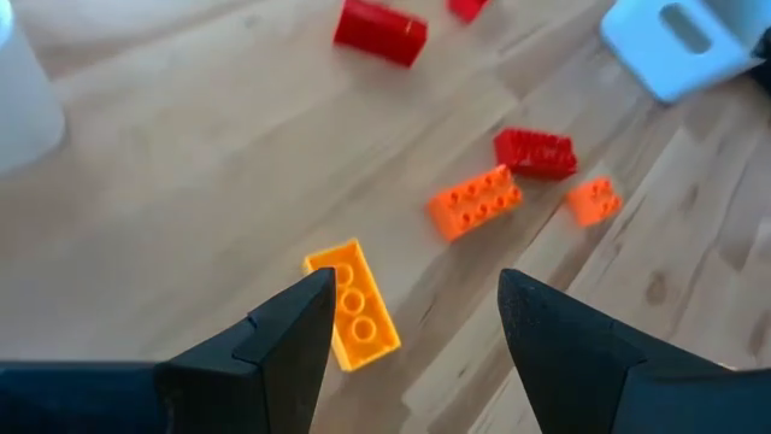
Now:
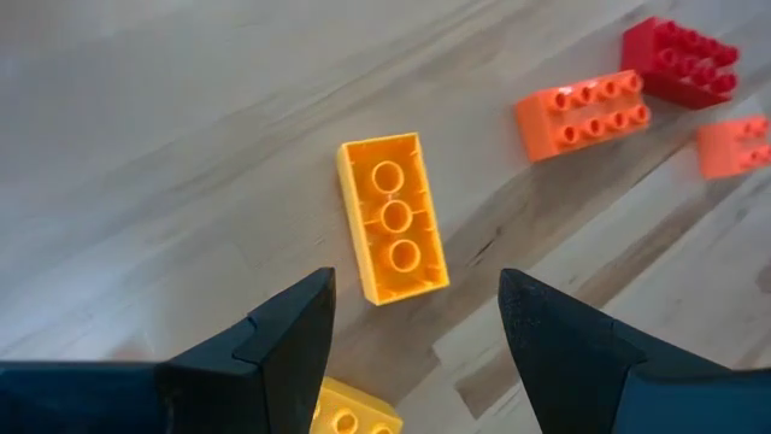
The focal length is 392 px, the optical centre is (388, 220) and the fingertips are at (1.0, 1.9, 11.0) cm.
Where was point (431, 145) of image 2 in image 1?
[369, 245]
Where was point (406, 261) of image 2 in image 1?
[366, 333]
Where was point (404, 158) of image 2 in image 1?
[351, 259]
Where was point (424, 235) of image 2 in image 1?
[376, 311]
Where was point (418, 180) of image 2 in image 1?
[364, 272]
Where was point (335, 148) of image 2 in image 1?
[301, 261]
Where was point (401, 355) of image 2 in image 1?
[378, 411]
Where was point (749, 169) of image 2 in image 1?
[607, 216]
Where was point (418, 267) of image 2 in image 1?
[376, 336]
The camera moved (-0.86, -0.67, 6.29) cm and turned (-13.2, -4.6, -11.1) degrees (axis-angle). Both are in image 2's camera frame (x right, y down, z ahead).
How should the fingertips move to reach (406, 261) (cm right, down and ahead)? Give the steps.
Same point in image 1: (366, 333)
Lens distortion: small
Corrected for the turn = (366, 333) rotated by (13.2, 4.6, 11.1) degrees = (386, 237)
Parallax in y = 237 − 261 = -24 px
Pixels from centre = 237 − 220 = 17 px
Depth = (focal length × move down − pixels from centre × move ahead) / parallax = (392 × (-0.67) − 17 × 6.29) / (-24) = (-262.64 − 106.93) / (-24) = -369.57 / (-24) = 15.4 cm
Right of the camera = (x − centre x) × depth / focal length = (406 − 388) × 15.4 / 392 = 0.7 cm
Down from the camera = (y − centre y) × depth / focal length = (261 − 220) × 15.4 / 392 = 1.6 cm
Offset = (right, down, depth) − fingertips = (0.7, 1.6, 15.4) − (1.0, 1.9, 11.0) = (-0.3, -0.3, 4.4) cm
Would the fingertips close on that exact spot? no
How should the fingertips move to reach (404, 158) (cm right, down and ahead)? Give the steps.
Same point in image 1: (351, 259)
Lens distortion: small
Corrected for the turn = (351, 259) rotated by (13.2, 4.6, 11.1) degrees = (384, 164)
Parallax in x = 384 − 404 = -20 px
Pixels from centre = 384 − 388 = -4 px
Depth = (focal length × move right − pixels from centre × move ahead) / parallax = (392 × (-0.86) − (-4) × 6.29) / (-20) = (-337.12 − (-25.16)) / (-20) = -311.96 / (-20) = 15.6 cm
Right of the camera = (x − centre x) × depth / focal length = (404 − 388) × 15.6 / 392 = 0.6 cm
Down from the camera = (y − centre y) × depth / focal length = (158 − 220) × 15.6 / 392 = -2.5 cm
Offset = (right, down, depth) − fingertips = (0.6, -2.5, 15.6) − (1.0, 1.9, 11.0) = (-0.4, -4.4, 4.6) cm
Would the fingertips close on that exact spot? no
